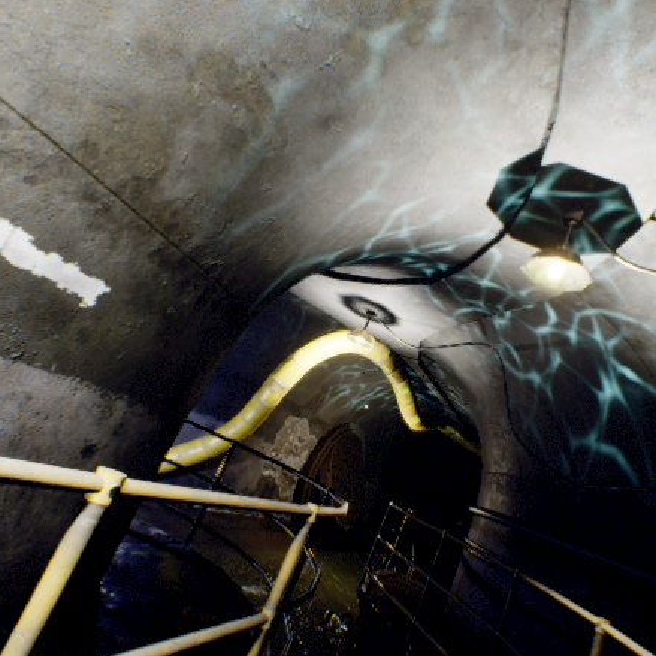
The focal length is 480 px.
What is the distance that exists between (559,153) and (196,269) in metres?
2.38

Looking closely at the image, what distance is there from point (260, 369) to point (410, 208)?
21.1 feet

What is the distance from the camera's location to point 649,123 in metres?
2.48

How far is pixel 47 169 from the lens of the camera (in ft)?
7.26

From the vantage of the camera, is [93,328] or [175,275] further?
[175,275]

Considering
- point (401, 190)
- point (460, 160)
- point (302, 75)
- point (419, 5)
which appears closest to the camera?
point (419, 5)

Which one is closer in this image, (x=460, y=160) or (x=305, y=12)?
(x=305, y=12)

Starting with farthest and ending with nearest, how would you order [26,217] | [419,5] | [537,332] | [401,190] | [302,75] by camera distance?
[537,332], [401,190], [302,75], [419,5], [26,217]

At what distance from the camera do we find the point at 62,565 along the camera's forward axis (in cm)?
115

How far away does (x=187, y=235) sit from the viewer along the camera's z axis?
2.89 metres

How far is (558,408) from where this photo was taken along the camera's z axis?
18.4 feet

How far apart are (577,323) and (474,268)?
48.7 inches

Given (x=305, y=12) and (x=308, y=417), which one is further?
(x=308, y=417)

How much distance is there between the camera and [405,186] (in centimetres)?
348

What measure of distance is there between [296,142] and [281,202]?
0.41m

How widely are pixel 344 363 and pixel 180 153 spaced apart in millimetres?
8037

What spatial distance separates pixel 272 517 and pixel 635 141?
4389mm

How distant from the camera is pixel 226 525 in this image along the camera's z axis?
31.4 feet

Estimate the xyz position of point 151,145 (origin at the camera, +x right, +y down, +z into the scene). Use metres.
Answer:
(-0.85, -0.88, 2.47)

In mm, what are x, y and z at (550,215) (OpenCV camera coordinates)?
(1689, -838, 3507)

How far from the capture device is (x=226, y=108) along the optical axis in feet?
8.39

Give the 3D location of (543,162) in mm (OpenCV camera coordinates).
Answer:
(1420, -1080, 3070)

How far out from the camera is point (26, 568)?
8.91 feet
